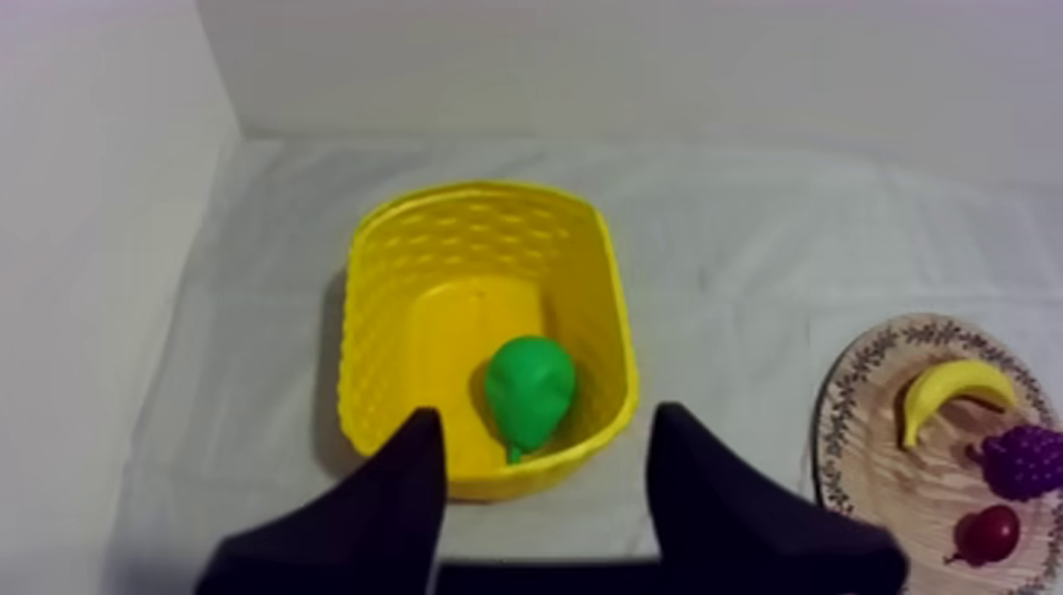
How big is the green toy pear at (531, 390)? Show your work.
Physical span ≈ 8.1 cm
Edges: (512, 340), (551, 439)
Span in the image = √((551 − 512)² + (439 − 340)²) = 106 px
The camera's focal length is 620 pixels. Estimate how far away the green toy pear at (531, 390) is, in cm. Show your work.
Distance = focal length × physical span ÷ span in the image = 620 × 8.1 ÷ 106 = 47.4 cm
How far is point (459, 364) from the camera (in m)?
0.52
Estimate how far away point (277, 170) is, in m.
0.64
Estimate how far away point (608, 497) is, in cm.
45.6
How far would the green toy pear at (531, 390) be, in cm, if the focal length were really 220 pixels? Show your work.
Distance = focal length × physical span ÷ span in the image = 220 × 8.1 ÷ 106 = 16.8 cm
